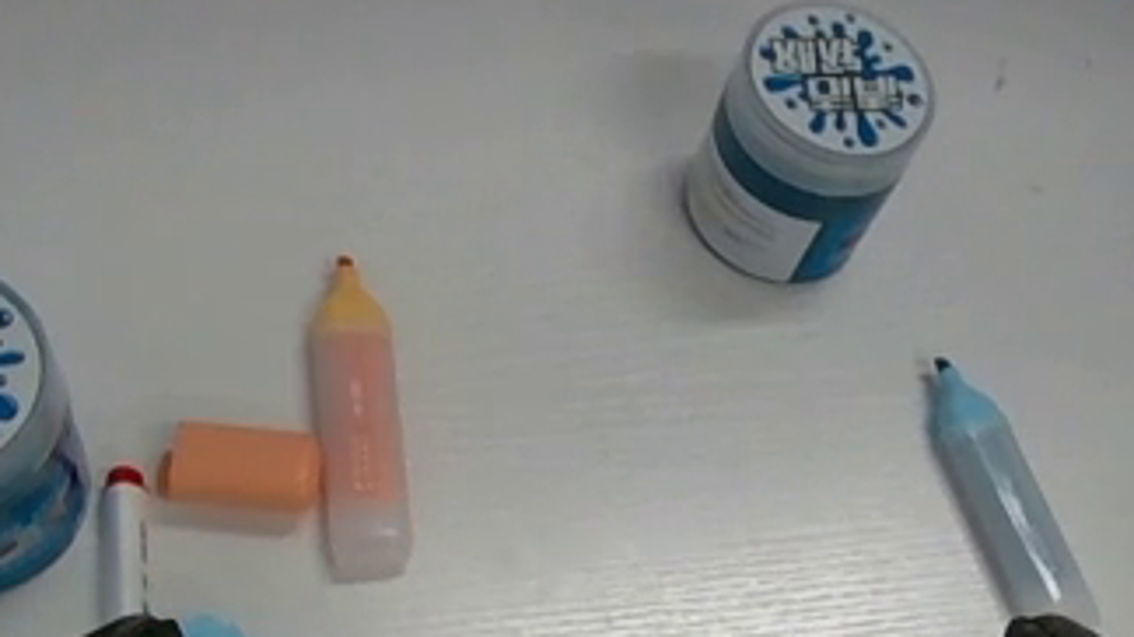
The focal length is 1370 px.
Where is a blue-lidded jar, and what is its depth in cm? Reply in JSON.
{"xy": [810, 141], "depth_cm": 41.2}
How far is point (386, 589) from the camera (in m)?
0.39
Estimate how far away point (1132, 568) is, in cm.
45.4
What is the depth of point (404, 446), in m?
0.41
